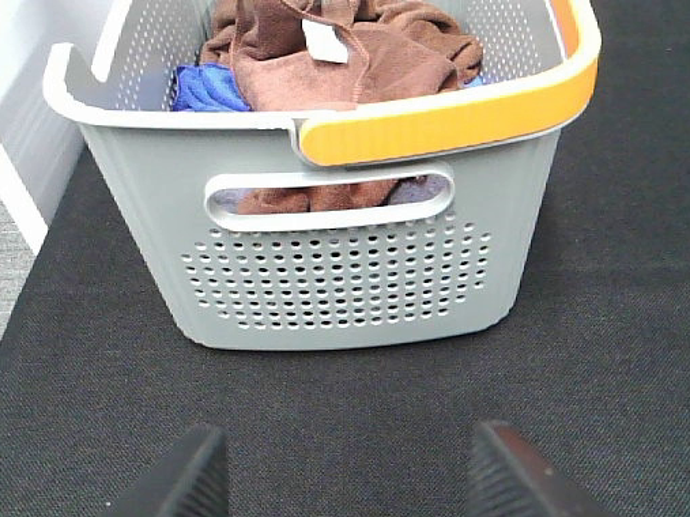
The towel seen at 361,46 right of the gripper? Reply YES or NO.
YES
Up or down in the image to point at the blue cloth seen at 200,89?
up
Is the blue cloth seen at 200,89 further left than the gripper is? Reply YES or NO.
YES
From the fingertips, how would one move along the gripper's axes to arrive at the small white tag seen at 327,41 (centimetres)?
left 0.6 centimeters; up 7.2 centimeters; forward 39.8 centimeters
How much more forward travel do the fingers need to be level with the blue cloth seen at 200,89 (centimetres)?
approximately 42.2 centimeters
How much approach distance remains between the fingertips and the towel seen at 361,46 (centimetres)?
approximately 40.8 centimeters
